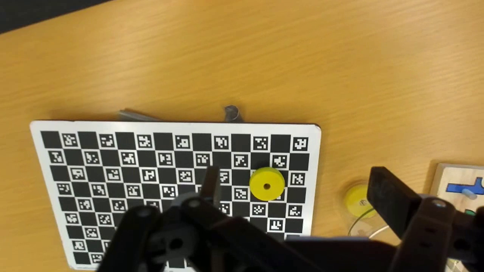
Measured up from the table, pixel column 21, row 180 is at 0mm.
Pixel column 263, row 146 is 20mm above the table.
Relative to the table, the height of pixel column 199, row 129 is 21mm.
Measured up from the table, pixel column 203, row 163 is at 18mm.
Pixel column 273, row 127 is 21mm above the table.
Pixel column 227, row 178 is 17mm above the table.
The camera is 289mm above the table.
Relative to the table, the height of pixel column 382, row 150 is 0mm.
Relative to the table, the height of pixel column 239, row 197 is 15mm.
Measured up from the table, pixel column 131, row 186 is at 17mm.
